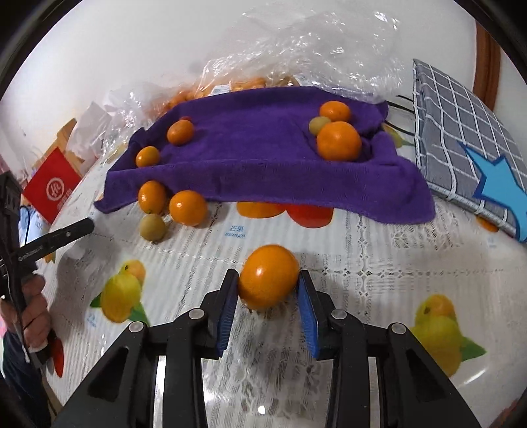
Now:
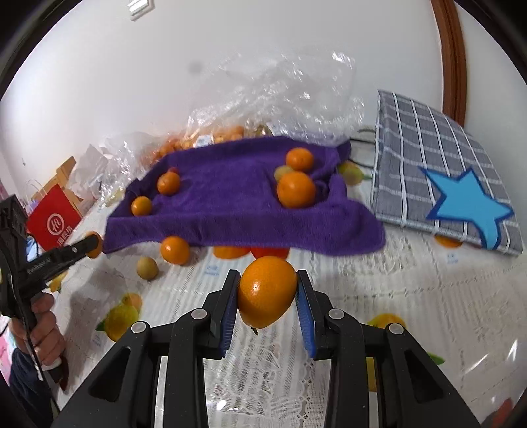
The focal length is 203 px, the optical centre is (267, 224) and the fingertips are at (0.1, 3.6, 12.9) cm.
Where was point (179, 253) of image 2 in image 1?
[193, 210]
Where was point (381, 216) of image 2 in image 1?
[431, 185]
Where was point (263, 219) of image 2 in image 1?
[304, 171]
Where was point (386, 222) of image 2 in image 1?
[435, 193]
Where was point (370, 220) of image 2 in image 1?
[423, 187]
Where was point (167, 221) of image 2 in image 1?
[181, 170]
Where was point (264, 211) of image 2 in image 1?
[304, 162]
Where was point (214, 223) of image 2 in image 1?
[241, 172]
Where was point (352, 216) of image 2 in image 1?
[407, 178]
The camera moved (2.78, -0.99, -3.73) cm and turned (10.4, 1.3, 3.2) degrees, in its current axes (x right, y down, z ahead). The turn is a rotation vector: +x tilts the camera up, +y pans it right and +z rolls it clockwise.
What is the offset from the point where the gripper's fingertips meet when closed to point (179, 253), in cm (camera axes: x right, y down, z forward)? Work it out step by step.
Same point in image 1: (193, 210)
Lens distortion: too large to triangulate
Estimated depth ≈ 19.4 cm
Right of the camera ≈ -9.1 cm
Down from the camera ≈ 3.0 cm
Offset = (right, down, depth) - fingertips = (-9.1, 3.0, 19.4) - (0.1, 3.6, 12.9) = (-9.2, -0.6, 6.5) cm
Between the fingers? no
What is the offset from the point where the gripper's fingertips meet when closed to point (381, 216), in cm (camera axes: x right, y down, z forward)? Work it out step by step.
Same point in image 1: (431, 185)
Lens distortion: too large to triangulate
Estimated depth ≈ 18.3 cm
Right of the camera ≈ 11.6 cm
Down from the camera ≈ -0.8 cm
Offset = (right, down, depth) - fingertips = (11.6, -0.8, 18.3) - (0.1, 3.6, 12.9) = (11.5, -4.4, 5.4) cm
Between the fingers? no
